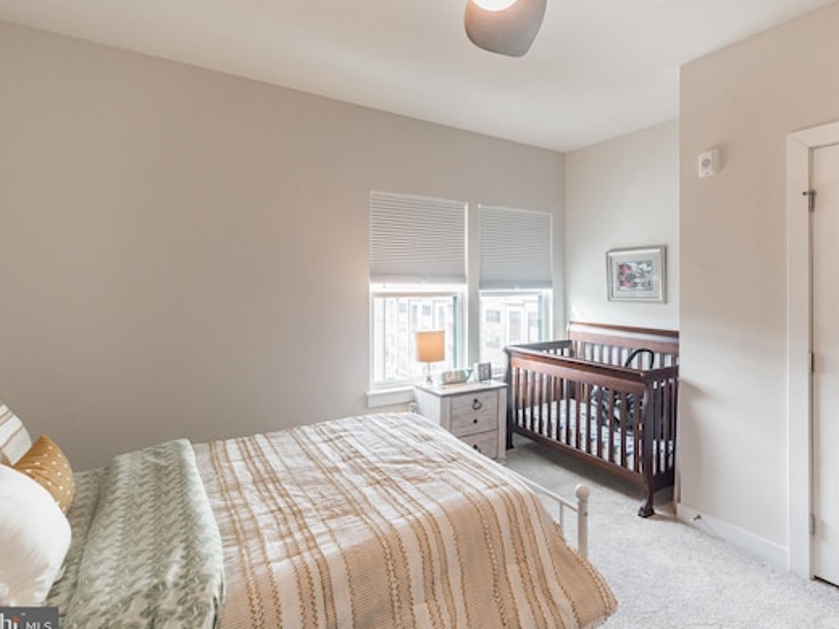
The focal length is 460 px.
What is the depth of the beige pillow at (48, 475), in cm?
143.8
